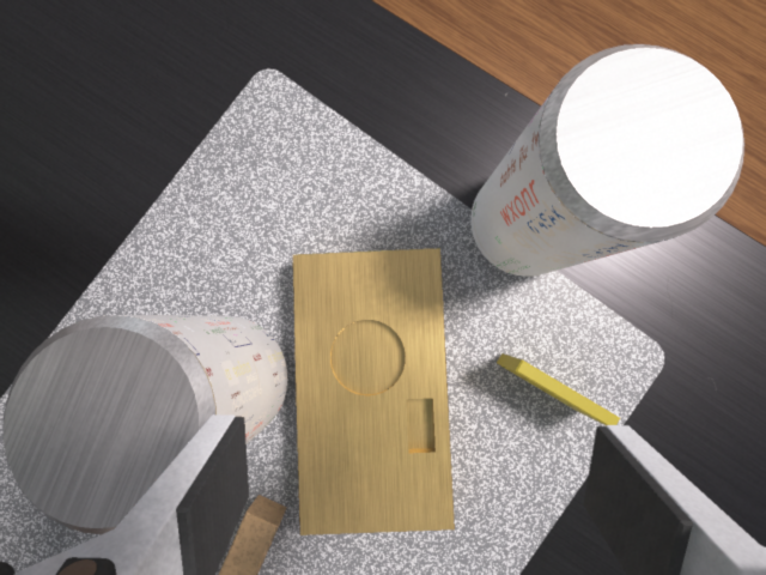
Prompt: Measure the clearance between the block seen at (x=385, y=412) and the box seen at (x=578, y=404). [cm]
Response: 3.2 centimeters.

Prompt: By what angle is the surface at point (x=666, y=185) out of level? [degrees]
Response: 0°.

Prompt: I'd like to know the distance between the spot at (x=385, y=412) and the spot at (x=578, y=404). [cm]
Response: 9.8 centimeters.

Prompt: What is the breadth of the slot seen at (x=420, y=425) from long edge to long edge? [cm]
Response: 1.4 centimeters.

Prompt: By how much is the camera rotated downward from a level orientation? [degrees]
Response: 86°.

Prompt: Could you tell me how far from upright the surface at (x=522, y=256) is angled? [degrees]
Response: 0°.

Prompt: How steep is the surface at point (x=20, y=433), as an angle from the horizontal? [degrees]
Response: 0°.

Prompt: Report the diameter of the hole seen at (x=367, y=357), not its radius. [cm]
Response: 4.1 centimeters.

